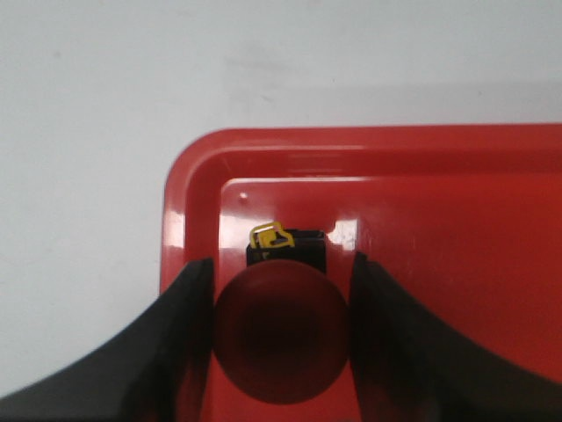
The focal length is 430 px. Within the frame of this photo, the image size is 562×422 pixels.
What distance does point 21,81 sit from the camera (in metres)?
0.27

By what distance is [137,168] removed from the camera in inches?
10.32

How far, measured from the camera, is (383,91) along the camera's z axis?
10.03 inches

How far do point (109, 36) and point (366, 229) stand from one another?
0.20 m

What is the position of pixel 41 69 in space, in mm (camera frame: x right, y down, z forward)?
(-150, -76, 271)

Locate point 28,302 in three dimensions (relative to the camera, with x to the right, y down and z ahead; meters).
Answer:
(-0.150, 0.066, 0.258)

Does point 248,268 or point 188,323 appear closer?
point 188,323

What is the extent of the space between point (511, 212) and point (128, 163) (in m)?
0.23

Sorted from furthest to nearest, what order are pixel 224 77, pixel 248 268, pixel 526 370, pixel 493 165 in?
pixel 224 77
pixel 493 165
pixel 248 268
pixel 526 370

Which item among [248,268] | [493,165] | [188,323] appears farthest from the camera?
[493,165]

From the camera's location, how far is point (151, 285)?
0.837 feet

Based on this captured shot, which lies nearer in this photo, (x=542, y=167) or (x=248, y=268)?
(x=248, y=268)

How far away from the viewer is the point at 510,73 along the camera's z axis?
0.25 meters

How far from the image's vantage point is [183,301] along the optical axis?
0.313ft

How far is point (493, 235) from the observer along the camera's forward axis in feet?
0.81

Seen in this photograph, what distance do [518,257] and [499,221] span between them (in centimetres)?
2.3

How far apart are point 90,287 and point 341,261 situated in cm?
14.9

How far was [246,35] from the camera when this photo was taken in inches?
10.44

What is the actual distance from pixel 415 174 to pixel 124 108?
0.18 meters

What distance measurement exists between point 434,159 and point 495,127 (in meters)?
0.03

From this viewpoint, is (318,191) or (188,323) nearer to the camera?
(188,323)

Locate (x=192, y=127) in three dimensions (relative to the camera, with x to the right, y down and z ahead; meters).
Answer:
(-0.054, -0.039, 0.262)

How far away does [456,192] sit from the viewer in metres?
0.25
